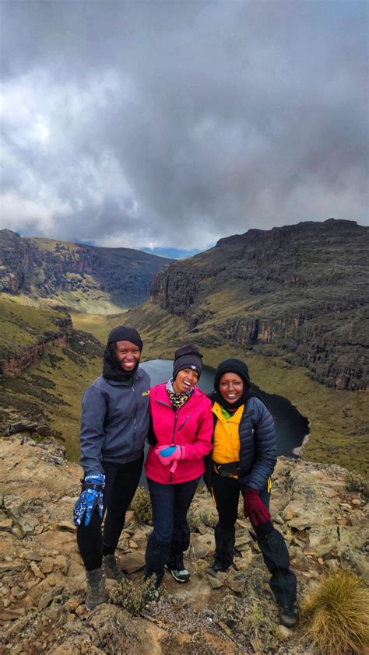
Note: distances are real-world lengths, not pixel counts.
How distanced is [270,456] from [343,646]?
2.88 m

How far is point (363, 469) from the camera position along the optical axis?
217 ft

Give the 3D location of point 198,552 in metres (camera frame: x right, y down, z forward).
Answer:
(0.36, 5.62, 7.87)

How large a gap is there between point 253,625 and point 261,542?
1.25 meters

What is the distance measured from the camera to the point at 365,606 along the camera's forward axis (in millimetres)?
5242

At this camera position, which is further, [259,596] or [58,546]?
[58,546]

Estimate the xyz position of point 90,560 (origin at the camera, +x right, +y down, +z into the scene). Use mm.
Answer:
(-1599, 3974, 5375)

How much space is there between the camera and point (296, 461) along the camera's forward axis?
21.2 meters

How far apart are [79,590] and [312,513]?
805 cm

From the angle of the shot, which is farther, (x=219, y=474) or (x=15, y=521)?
(x=15, y=521)

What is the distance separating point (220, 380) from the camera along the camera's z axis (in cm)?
644

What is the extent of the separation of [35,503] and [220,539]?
645cm

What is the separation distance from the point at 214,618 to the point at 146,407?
390 centimetres

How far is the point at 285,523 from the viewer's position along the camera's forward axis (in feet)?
33.9

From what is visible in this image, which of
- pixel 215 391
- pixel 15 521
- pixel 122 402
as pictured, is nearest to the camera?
pixel 122 402

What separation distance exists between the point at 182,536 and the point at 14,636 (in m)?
3.18

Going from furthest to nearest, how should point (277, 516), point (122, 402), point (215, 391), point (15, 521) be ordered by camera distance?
point (277, 516), point (15, 521), point (215, 391), point (122, 402)

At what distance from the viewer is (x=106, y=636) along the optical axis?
4.77m

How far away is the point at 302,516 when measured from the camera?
10.5 metres

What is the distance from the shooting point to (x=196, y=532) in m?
9.28

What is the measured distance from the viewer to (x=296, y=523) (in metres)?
10.0

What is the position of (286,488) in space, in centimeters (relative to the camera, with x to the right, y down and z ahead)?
(464, 732, 1430)

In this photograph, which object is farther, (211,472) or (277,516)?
(277,516)
